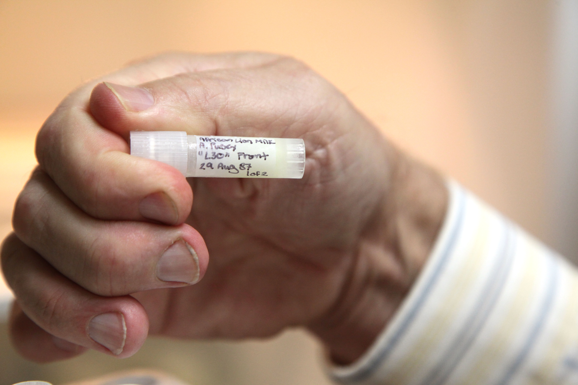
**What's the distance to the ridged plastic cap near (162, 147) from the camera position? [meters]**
0.134 meters

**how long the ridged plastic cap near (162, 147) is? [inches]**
0.6 inches

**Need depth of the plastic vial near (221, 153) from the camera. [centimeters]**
13.9 centimeters

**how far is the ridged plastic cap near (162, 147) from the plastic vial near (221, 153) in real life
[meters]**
0.016 meters

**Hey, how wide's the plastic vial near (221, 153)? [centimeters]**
1.1 centimeters

